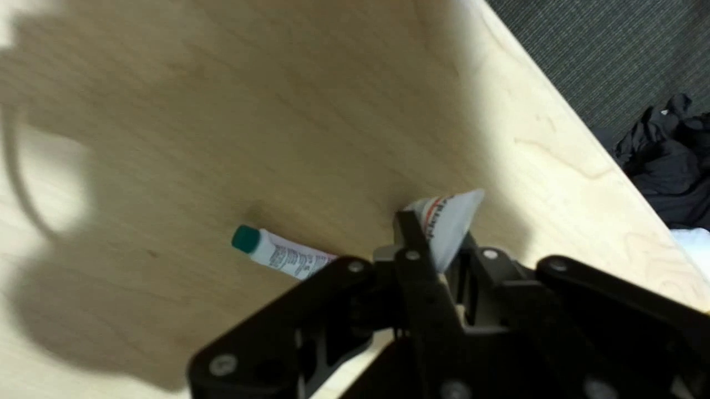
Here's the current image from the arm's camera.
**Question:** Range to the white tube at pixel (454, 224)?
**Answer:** I'd estimate 14.3 cm.

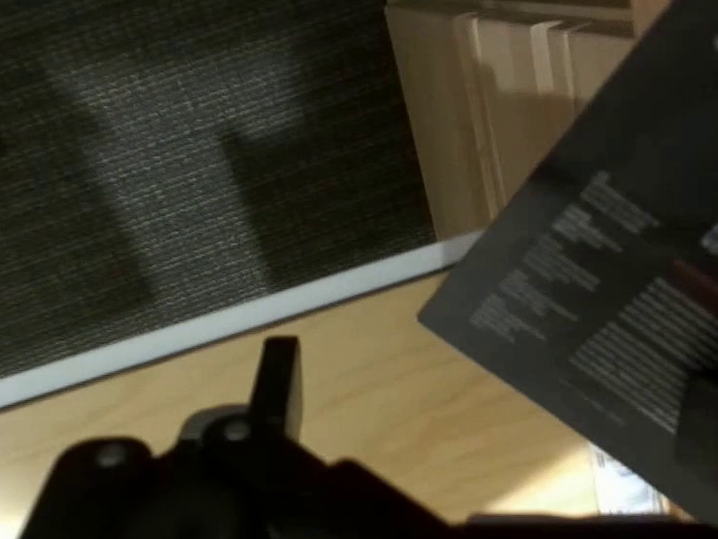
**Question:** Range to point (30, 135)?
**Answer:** I'd estimate 84.8 cm.

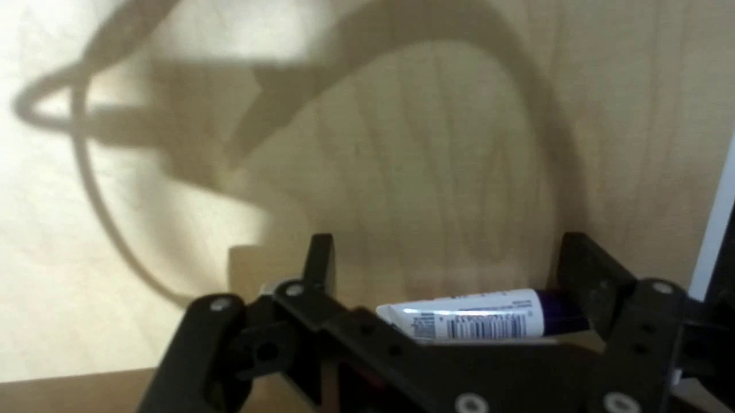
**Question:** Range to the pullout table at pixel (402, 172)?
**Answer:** I'd estimate 15.3 cm.

